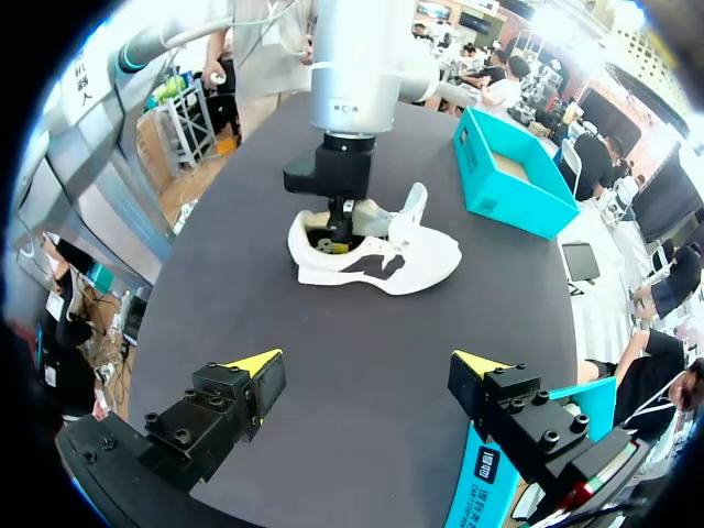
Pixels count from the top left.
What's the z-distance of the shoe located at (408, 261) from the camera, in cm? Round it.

35

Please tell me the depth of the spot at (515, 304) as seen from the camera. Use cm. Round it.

41

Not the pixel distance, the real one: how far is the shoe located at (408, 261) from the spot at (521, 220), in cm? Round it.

37

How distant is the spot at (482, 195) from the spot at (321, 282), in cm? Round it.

38

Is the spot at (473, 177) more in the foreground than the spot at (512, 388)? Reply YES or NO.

NO

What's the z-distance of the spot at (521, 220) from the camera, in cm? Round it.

48

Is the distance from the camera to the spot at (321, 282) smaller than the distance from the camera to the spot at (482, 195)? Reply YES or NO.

YES

